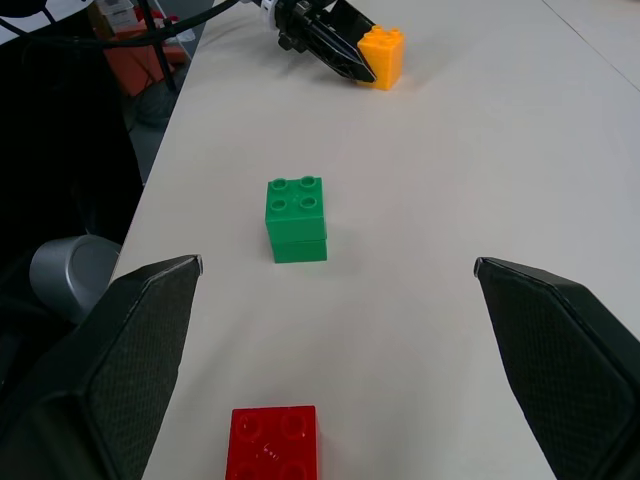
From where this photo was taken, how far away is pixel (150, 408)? 71 mm
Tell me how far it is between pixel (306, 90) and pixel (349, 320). 223 mm
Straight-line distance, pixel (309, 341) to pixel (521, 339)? 120 mm
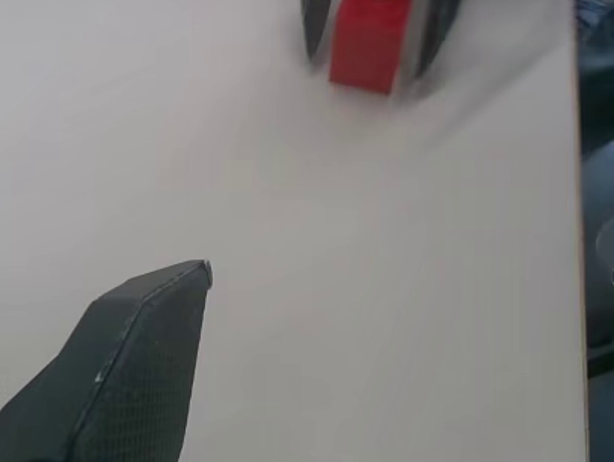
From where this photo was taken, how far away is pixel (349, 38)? 278 mm
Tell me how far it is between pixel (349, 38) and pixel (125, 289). 222 mm
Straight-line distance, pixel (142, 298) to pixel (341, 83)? 238 mm
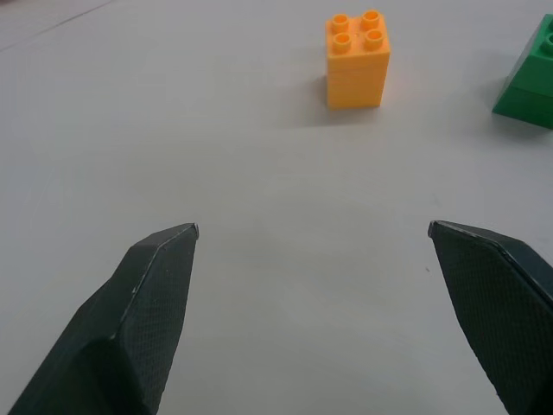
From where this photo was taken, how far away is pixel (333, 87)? 183 mm
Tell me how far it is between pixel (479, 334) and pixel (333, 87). 143 mm
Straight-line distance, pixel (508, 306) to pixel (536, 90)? 137 mm
